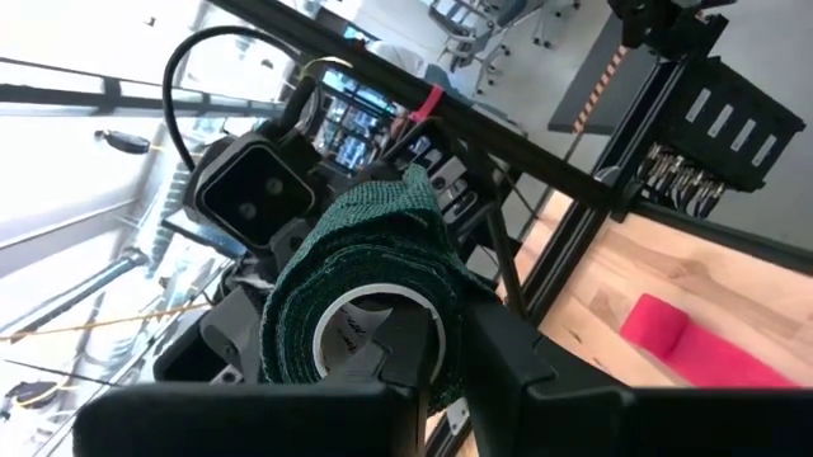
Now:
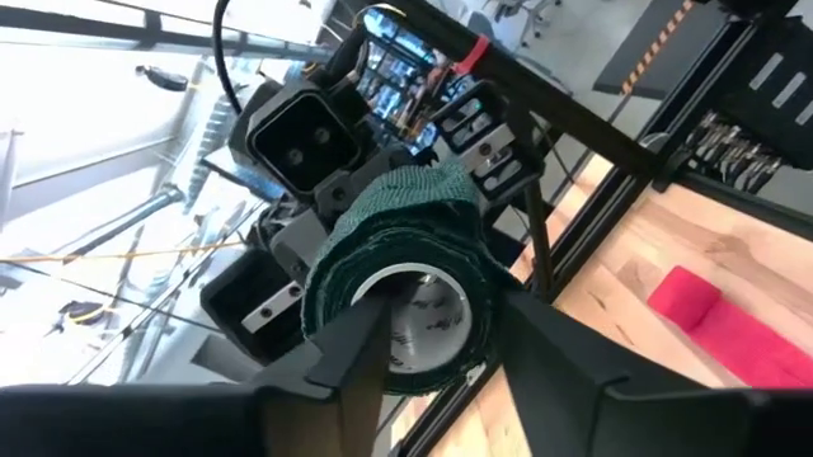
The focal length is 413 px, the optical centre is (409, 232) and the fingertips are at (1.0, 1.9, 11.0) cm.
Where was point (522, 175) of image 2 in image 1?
[480, 205]
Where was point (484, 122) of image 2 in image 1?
[435, 158]
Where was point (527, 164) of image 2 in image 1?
[483, 194]
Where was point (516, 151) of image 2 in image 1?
[470, 183]
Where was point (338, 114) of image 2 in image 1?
[289, 164]
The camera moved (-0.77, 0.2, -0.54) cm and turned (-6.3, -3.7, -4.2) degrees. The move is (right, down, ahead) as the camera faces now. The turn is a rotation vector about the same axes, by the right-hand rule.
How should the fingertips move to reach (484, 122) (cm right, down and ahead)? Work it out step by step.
In image 1: (435, 158)
Lens distortion: small
With the camera's turn undone = (435, 158) rotated by (6.3, 3.7, 4.2) degrees = (470, 113)
Disparity in x = 470 − 484 = -14 px
Pixels from centre = 470 − 409 = 61 px
Depth = (focal length × move right − pixels from centre × move ahead) ÷ disparity = (413 × (-0.77) − 61 × (-0.54)) ÷ (-14) = (-318.01 − (-32.94)) ÷ (-14) = -285.07 ÷ (-14) = 20.4 cm
Right of the camera = (x − centre x) × depth ÷ focal length = (484 − 409) × 20.4 ÷ 413 = 3.7 cm
Down from the camera = (y − centre y) × depth ÷ focal length = (122 − 232) × 20.4 ÷ 413 = -5.4 cm
Offset = (right, down, depth) − fingertips = (3.7, -5.4, 20.4) − (1.0, 1.9, 11.0) = (2.7, -7.3, 9.4) cm
If I closed now, would that point be between the fingertips? no
